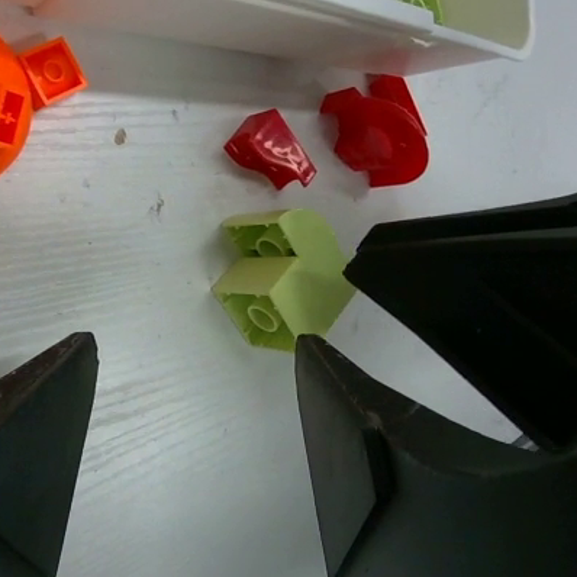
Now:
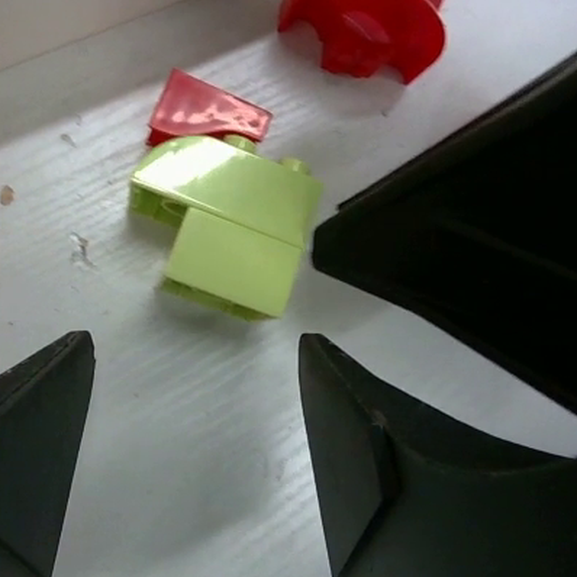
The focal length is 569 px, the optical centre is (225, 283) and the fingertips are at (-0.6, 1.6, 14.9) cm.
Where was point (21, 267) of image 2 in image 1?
[110, 199]
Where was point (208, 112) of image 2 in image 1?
[285, 150]
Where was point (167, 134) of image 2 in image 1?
[257, 152]
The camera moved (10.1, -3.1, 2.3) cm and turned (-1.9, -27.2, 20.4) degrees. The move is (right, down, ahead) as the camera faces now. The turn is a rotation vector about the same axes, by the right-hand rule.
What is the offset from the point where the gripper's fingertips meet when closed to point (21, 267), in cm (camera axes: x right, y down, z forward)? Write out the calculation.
Match in image 1: (110, 199)
Lens distortion: small
Without the rotation = (110, 199) rotated by (1.9, 27.2, -20.4) degrees = (353, 176)
Parallax in x = 353 - 21 = 332 px
Pixels from centre = 353 - 225 = 128 px
Depth = (focal length * move right - pixels from centre * move ahead) / parallax = (569 * 10.1 - 128 * 2.3) / 332 = (5746.9 - 294.4) / 332 = 5452.5 / 332 = 16.4 cm
Right of the camera = (x - centre x) * depth / focal length = (21 - 225) * 16.4 / 569 = -5.9 cm
Down from the camera = (y - centre y) * depth / focal length = (267 - 283) * 16.4 / 569 = -0.5 cm
Offset = (right, down, depth) - fingertips = (-5.9, -0.5, 16.4) - (-0.6, 1.6, 14.9) = (-5.3, -2.1, 1.5) cm
Between the fingers? no
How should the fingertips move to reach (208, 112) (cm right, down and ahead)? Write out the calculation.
Match in image 1: (285, 150)
Lens distortion: small
Without the rotation = (285, 150) rotated by (1.9, 27.2, -20.4) degrees = (524, 38)
Parallax in x = 524 - 208 = 316 px
Pixels from centre = 524 - 225 = 299 px
Depth = (focal length * move right - pixels from centre * move ahead) / parallax = (569 * 10.1 - 299 * 2.3) / 316 = (5746.9 - 687.7) / 316 = 5059.2 / 316 = 16.0 cm
Right of the camera = (x - centre x) * depth / focal length = (208 - 225) * 16.0 / 569 = -0.5 cm
Down from the camera = (y - centre y) * depth / focal length = (112 - 283) * 16.0 / 569 = -4.8 cm
Offset = (right, down, depth) - fingertips = (-0.5, -4.8, 16.0) - (-0.6, 1.6, 14.9) = (0.1, -6.4, 1.1) cm
Between the fingers? no
